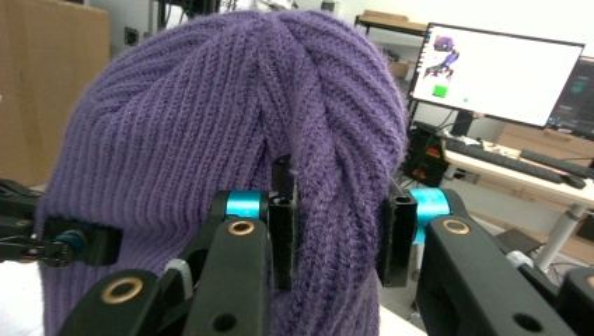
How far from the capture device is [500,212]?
5.322ft

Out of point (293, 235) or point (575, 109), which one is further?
point (575, 109)

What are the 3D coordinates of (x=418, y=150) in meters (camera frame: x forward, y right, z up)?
(2.641, 1.057, 0.156)

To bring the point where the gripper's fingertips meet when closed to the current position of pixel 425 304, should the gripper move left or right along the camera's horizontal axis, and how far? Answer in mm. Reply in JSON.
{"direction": "right", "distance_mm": 23}

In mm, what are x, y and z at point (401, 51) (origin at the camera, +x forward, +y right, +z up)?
(2922, 1010, 1132)

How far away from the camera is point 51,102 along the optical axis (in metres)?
1.388

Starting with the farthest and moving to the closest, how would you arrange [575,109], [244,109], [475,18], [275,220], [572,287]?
1. [475,18]
2. [575,109]
3. [244,109]
4. [275,220]
5. [572,287]

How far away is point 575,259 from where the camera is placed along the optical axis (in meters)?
2.009

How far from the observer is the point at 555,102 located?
1.301 m

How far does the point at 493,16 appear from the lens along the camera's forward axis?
240.5cm

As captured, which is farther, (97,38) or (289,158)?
(97,38)

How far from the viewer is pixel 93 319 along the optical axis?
0.048 metres

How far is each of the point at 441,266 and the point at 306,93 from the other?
0.062 m

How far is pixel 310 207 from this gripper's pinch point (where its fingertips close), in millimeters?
27

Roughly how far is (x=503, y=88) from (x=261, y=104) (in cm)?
158.6

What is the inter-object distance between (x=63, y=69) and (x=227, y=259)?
1.756 m

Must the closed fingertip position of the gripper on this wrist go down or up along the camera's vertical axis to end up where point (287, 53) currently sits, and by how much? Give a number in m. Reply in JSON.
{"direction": "up", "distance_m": 0.056}

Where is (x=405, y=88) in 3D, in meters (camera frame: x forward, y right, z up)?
(3.006, 1.079, 0.788)

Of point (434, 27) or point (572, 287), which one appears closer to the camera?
point (572, 287)

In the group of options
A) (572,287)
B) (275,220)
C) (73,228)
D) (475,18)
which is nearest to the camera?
(572,287)

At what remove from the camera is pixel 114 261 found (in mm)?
176

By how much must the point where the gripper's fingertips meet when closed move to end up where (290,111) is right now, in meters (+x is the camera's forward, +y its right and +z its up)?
(0.012, -0.011, 0.032)

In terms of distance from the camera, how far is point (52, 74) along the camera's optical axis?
1.353 m

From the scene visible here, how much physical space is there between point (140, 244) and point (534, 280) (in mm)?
172

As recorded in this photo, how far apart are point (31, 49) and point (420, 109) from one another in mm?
2841

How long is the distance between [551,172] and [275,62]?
1523 mm

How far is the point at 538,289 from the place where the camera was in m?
0.064
